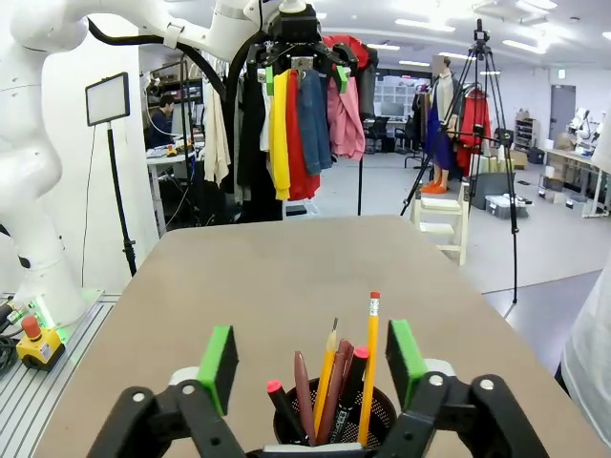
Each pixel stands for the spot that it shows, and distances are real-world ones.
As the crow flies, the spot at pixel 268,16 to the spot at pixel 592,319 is 694 mm.
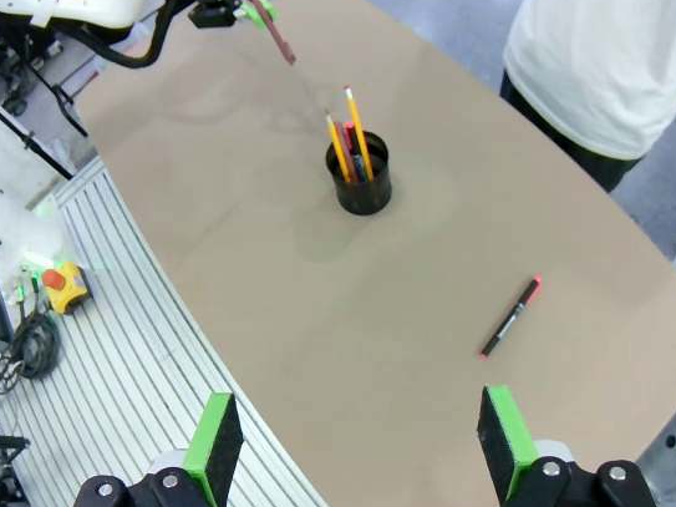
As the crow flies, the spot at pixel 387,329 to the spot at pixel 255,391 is 200 mm.
